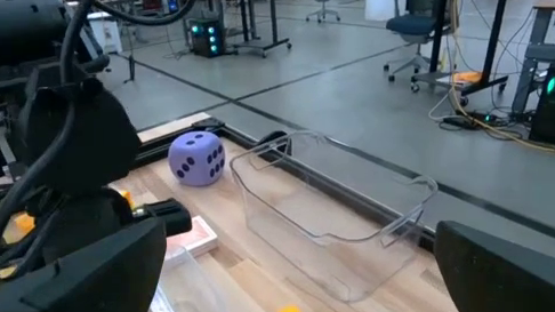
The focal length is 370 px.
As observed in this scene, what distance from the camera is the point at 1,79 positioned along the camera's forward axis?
0.238m

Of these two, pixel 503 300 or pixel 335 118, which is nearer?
pixel 503 300

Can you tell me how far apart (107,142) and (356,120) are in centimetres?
296.8

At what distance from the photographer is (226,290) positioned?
464 millimetres

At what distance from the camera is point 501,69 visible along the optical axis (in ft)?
10.673

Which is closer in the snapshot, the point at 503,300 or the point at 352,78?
the point at 503,300

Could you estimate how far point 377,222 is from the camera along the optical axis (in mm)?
560

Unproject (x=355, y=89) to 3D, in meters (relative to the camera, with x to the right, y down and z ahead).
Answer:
(0.767, -0.649, 3.710)

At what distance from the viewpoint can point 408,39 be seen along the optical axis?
370.3 cm

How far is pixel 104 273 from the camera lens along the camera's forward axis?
0.073 metres

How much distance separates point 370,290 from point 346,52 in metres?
4.820

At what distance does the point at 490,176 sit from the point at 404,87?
5.381 feet

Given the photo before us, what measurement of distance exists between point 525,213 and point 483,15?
202.9 centimetres

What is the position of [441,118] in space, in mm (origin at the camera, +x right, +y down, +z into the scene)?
(1297, -297, 2990)

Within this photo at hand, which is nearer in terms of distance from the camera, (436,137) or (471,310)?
(471,310)

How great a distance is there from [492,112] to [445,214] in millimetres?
1467

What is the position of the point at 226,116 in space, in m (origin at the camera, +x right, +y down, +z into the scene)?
(-0.455, -0.354, 3.323)

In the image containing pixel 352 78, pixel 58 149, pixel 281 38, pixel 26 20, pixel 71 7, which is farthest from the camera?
pixel 281 38

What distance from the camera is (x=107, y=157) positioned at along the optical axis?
0.226m

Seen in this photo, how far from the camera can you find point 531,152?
8.090 ft

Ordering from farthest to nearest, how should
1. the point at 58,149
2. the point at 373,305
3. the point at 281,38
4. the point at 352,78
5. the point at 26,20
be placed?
the point at 281,38, the point at 352,78, the point at 373,305, the point at 26,20, the point at 58,149

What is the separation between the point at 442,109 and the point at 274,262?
3048 mm

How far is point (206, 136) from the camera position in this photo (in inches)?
27.48
